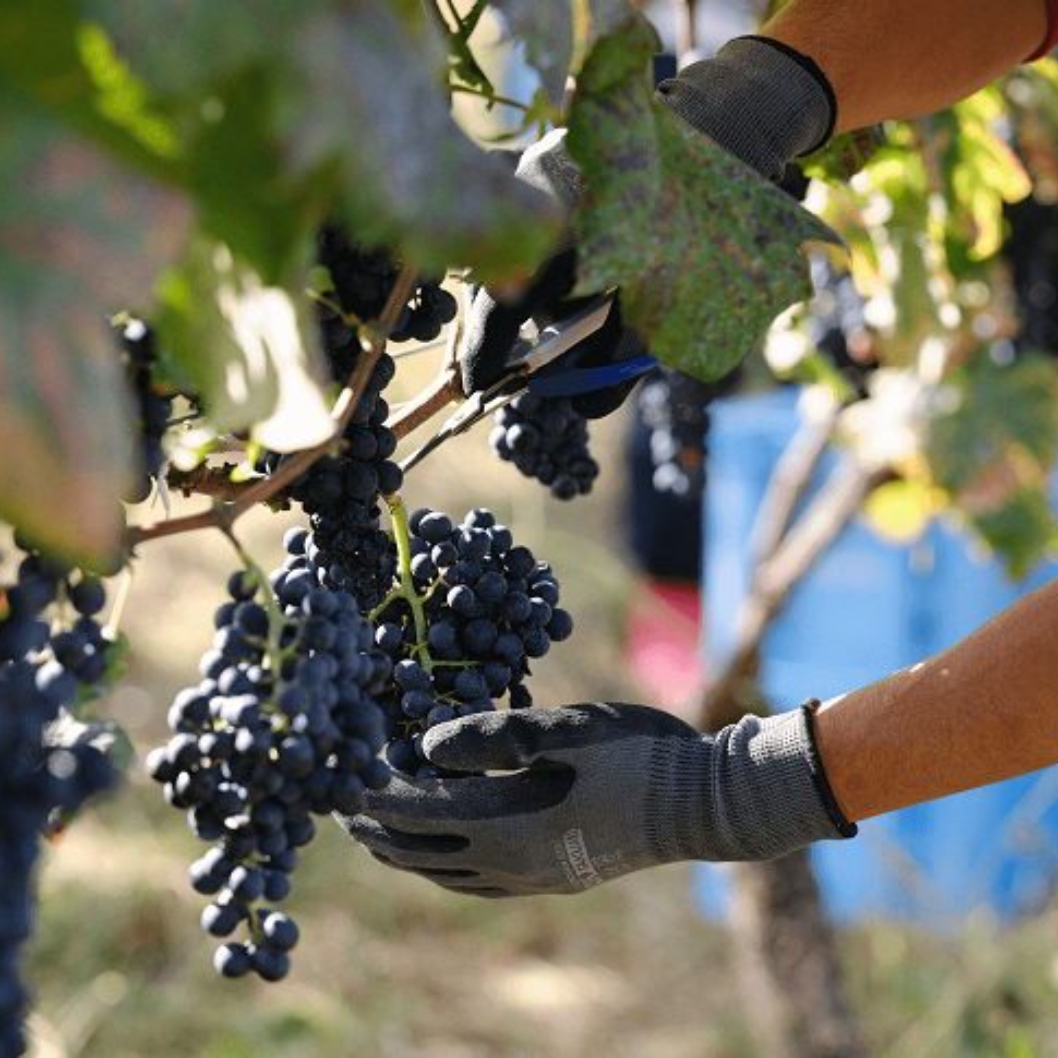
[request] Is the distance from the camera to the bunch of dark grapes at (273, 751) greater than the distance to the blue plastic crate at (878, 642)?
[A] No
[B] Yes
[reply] [A]
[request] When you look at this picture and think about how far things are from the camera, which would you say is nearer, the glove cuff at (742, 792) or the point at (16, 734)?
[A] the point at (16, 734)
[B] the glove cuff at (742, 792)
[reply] [A]
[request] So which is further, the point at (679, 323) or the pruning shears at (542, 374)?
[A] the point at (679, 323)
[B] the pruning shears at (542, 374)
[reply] [B]
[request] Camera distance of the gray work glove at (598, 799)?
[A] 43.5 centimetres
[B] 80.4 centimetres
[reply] [B]
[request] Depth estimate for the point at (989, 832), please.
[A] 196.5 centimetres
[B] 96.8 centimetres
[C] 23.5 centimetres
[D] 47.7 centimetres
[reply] [A]
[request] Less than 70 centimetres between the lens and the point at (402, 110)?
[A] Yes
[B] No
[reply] [A]
